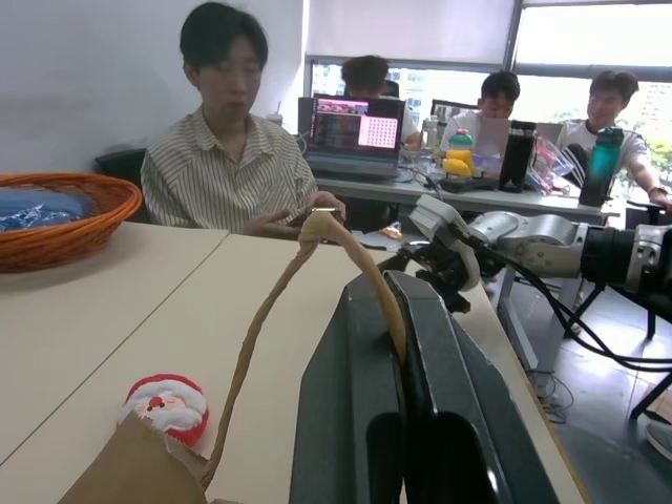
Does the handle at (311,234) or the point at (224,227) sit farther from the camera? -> The point at (224,227)
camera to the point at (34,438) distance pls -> Roughly 31.8 centimeters
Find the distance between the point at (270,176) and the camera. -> Roughly 97.4 centimeters
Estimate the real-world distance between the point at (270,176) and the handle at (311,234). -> Roughly 91.2 centimeters
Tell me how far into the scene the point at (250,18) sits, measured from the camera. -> Roughly 85.7 centimeters
